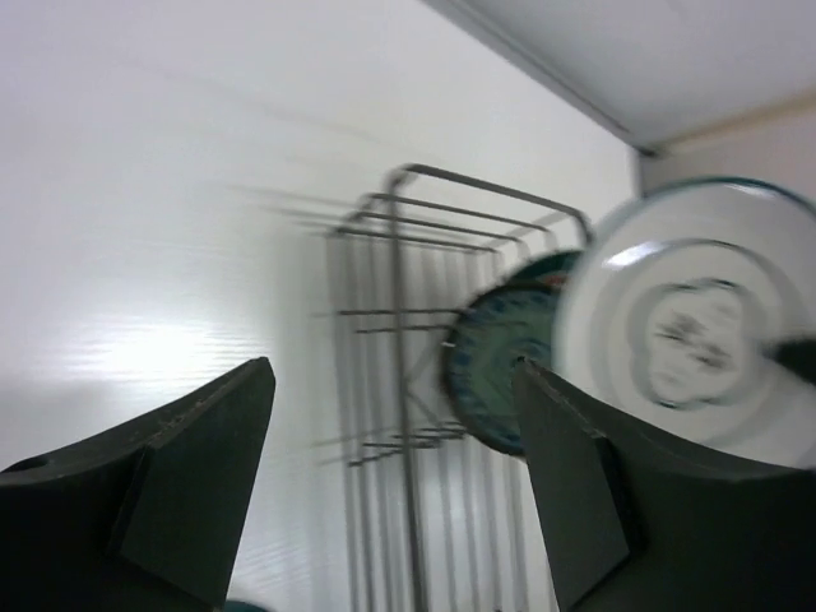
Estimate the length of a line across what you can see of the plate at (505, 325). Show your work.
Real size ≈ 14.2 cm
Opposite edges: (471, 434), (518, 282)
Size in pixels = √((518 - 471)² + (434 - 282)²) = 159 px
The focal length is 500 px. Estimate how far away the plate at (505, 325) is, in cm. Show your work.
Depth = focal length · real size / size in pixels = 500 · 14.2 / 159 = 44.7 cm
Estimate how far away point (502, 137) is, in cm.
57.4
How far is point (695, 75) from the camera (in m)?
0.779
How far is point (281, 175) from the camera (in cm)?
36.1
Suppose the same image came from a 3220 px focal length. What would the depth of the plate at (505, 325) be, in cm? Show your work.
Depth = focal length · real size / size in pixels = 3220 · 14.2 / 159 = 287.6 cm
